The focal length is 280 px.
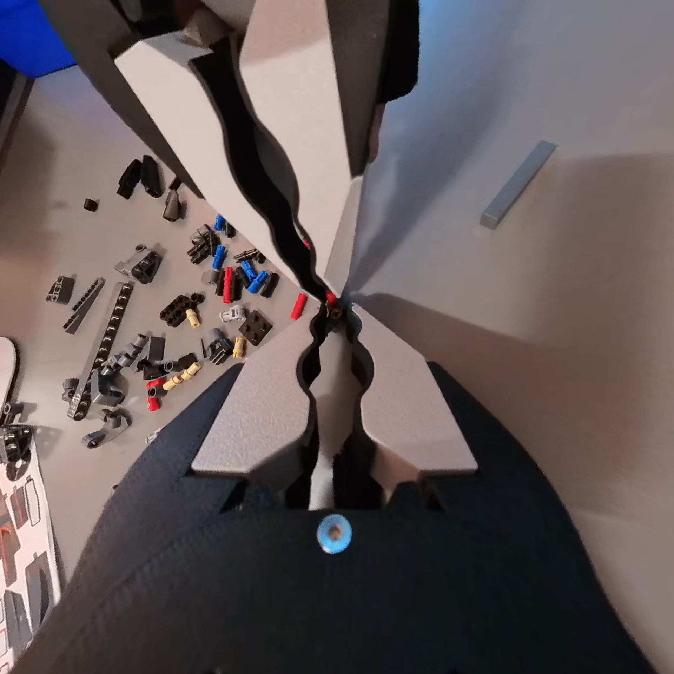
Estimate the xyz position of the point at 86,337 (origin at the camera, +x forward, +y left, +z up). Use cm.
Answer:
(21.9, 19.4, 0.0)

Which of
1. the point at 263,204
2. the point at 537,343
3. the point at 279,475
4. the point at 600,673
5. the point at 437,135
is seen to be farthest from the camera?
the point at 437,135

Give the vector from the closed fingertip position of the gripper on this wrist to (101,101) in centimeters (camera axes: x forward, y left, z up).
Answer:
(12.5, 23.1, 21.6)

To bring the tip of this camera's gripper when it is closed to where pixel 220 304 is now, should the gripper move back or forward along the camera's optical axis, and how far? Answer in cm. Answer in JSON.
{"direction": "forward", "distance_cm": 3.2}

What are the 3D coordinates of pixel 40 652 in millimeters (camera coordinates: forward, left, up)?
(40, 42, -45)

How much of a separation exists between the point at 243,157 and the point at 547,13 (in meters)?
0.189

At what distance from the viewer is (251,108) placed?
0.077m

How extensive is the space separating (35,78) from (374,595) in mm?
579

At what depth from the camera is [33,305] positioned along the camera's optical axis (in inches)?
9.85

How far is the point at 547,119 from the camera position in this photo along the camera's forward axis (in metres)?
0.139

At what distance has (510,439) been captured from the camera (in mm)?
69

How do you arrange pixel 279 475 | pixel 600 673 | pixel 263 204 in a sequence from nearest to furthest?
1. pixel 600 673
2. pixel 279 475
3. pixel 263 204

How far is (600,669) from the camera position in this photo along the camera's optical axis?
0.119ft

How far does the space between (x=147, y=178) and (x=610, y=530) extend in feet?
1.084

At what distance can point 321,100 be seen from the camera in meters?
0.071

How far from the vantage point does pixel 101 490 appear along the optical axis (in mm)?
185

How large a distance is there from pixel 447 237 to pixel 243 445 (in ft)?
0.441

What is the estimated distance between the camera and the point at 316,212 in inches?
3.80

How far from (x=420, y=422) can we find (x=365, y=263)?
4.11 inches

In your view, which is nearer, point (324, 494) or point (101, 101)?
point (324, 494)

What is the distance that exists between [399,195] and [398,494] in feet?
0.495

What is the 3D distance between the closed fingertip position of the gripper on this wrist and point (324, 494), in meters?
0.094

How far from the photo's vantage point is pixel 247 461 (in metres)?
0.065

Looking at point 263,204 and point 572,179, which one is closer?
point 263,204

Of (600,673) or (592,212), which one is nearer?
(600,673)

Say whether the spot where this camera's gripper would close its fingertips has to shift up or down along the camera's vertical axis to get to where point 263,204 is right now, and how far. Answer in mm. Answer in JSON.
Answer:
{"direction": "up", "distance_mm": 33}

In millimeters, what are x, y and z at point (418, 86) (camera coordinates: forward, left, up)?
(167, -48, 148)
